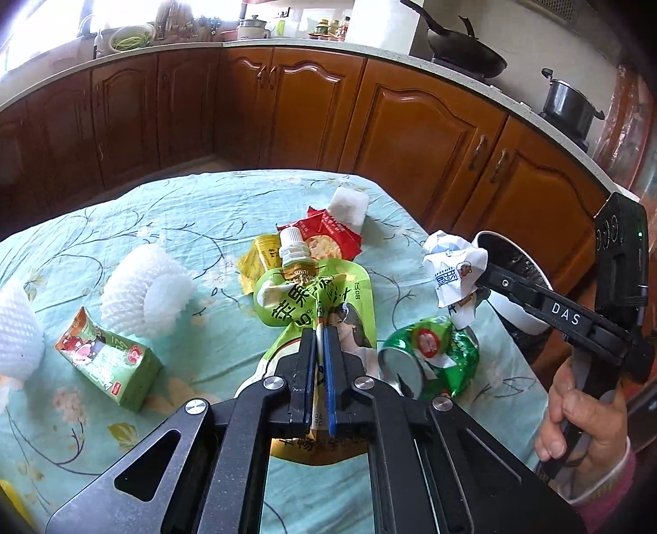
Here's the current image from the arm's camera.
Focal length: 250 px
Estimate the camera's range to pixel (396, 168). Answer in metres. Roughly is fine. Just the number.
0.73
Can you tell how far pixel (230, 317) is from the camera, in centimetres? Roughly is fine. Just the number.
21
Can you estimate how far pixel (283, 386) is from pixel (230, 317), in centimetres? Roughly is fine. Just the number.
14
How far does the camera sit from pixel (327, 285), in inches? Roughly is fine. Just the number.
6
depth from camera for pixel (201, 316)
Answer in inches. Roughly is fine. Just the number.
8
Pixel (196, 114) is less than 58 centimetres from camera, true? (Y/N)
N.
